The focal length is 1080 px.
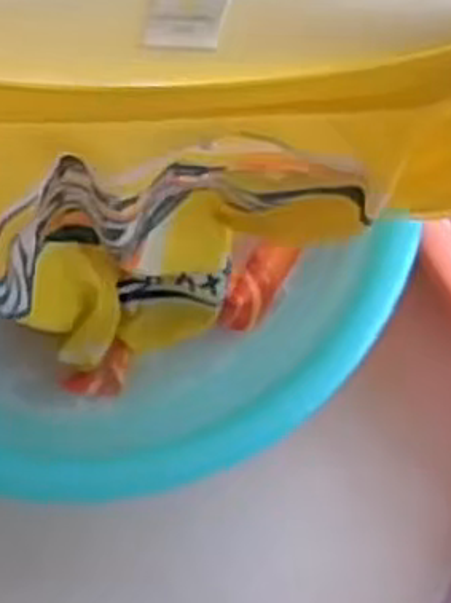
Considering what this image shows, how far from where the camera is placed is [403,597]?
28.04 inches

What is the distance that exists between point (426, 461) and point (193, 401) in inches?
6.83

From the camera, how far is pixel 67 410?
2.032 feet

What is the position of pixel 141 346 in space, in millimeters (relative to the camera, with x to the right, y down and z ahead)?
(-49, 26, 628)

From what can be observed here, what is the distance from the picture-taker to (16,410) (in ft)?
2.014

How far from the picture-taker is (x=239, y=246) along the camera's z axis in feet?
2.079

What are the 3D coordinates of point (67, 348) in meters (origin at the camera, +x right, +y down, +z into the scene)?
(-0.088, 0.026, 0.608)

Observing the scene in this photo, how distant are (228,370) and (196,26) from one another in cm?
35.9

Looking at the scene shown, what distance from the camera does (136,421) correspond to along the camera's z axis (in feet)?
2.016

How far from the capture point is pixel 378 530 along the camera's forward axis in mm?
703

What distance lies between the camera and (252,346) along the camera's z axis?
0.622 m

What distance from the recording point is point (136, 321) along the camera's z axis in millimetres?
629

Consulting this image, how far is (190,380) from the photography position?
24.47 inches

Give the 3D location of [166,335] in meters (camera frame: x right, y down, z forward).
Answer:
(-0.034, 0.019, 0.628)

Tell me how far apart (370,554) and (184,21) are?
0.495 m
